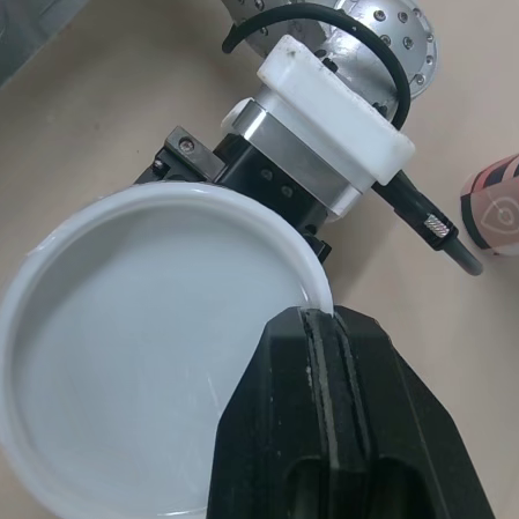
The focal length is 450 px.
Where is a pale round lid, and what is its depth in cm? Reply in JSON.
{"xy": [132, 318], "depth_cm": 10.1}
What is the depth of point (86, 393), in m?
0.097
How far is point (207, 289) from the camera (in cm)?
10.4
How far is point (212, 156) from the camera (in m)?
0.140
